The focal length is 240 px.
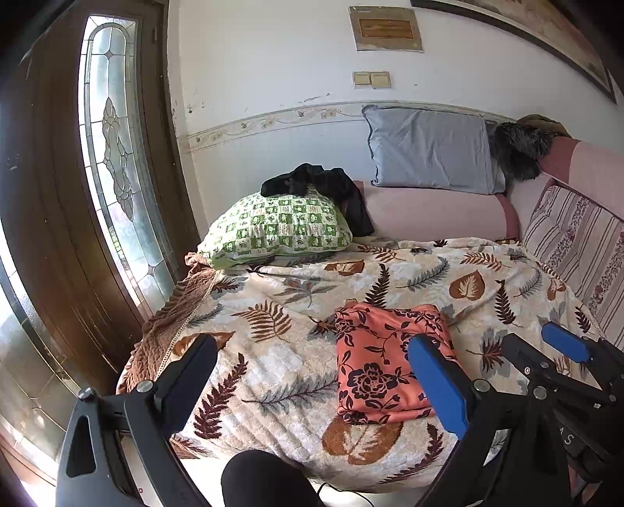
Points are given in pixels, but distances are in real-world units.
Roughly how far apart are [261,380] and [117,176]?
996 millimetres

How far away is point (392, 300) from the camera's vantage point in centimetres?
61.2

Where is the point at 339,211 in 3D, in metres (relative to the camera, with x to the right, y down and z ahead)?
(0.111, -0.219, 0.920)

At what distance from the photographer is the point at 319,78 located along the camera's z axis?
859 millimetres

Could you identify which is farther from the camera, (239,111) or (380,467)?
(239,111)

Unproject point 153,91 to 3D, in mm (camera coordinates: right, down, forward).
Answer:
(-815, -913, 770)

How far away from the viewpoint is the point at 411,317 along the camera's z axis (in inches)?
18.56

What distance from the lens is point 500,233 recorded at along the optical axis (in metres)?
0.757

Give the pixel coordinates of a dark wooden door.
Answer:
(50, 202)

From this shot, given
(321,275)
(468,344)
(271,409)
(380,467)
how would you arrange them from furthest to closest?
(321,275) > (468,344) > (271,409) > (380,467)

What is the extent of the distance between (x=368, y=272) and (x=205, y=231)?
1076 millimetres

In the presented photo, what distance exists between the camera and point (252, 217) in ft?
2.568

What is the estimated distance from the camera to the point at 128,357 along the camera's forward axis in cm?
75.7

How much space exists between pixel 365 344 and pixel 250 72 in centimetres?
128.5

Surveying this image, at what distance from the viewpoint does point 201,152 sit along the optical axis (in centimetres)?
113.7

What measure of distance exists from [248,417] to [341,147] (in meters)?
1.087

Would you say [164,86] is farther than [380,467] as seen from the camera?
Yes

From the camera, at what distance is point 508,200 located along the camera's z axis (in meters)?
0.814
